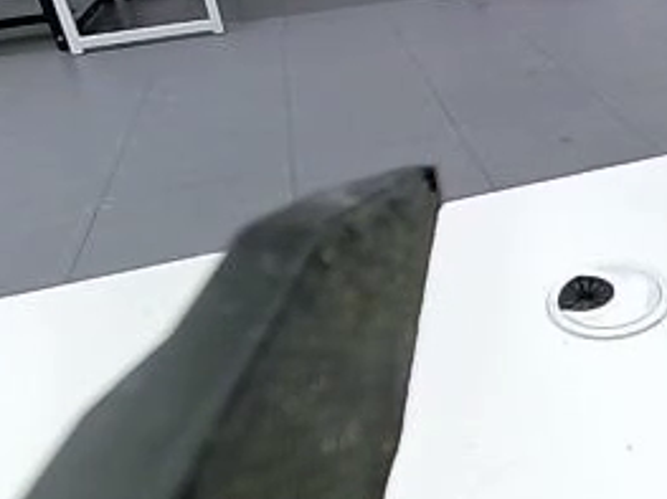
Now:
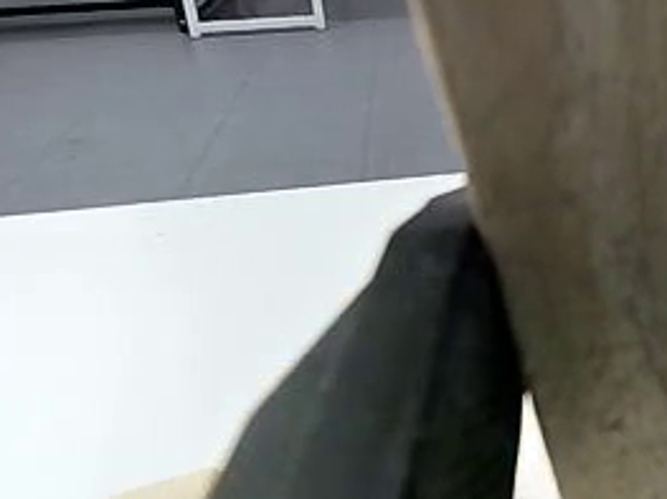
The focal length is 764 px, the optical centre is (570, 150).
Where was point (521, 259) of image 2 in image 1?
moved
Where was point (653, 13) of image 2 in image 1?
moved
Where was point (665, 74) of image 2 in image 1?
moved
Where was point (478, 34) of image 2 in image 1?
moved
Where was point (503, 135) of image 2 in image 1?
moved
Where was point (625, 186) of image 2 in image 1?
moved
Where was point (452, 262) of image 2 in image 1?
on the gripper
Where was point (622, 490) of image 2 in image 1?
out of view
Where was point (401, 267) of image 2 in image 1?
on the gripper
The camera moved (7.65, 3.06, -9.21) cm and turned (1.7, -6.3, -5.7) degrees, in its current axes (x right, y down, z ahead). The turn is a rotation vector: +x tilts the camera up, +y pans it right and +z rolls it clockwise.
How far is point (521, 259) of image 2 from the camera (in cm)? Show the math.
Same point in image 1: it moved, so can't triangulate
Estimated depth ≈ 7.4 cm
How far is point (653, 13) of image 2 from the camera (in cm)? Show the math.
Same point in image 1: it moved, so can't triangulate
Estimated depth ≈ 6.5 cm
